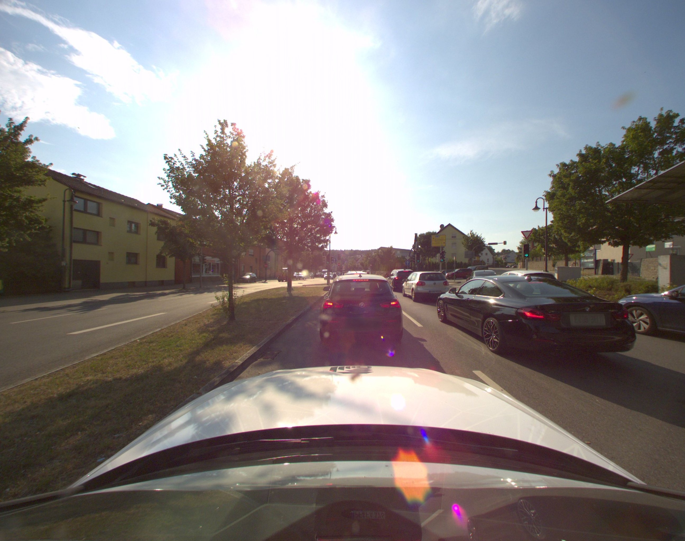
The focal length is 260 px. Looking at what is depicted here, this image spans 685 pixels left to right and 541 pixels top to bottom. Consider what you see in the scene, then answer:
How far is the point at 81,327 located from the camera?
7.34 metres

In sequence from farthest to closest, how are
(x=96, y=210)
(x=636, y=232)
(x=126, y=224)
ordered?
(x=126, y=224), (x=96, y=210), (x=636, y=232)

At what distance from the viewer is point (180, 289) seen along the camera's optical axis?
2300cm

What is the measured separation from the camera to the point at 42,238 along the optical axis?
652 inches

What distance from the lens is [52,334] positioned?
6.48m

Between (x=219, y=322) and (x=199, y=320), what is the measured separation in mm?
869

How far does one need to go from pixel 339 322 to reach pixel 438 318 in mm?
4153

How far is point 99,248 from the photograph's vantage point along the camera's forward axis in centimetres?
1961

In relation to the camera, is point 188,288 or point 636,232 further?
point 188,288

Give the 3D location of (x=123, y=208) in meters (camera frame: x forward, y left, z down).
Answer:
(21.70, 18.97, -5.03)

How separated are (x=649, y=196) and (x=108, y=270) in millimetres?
32692

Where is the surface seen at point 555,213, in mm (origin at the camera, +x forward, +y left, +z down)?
(14177, -11493, -3043)

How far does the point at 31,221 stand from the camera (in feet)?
40.3

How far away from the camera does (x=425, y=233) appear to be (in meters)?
54.3

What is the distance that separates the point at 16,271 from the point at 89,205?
657cm

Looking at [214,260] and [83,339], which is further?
[214,260]

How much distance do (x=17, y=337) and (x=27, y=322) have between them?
316 centimetres

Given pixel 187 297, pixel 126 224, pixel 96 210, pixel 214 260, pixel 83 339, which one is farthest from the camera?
pixel 214 260

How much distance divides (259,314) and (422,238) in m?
50.5

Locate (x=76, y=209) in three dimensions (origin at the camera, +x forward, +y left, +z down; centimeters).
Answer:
(1814, 1918, -416)

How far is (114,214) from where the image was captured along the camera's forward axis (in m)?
20.9

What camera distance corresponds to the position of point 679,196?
32.4 ft
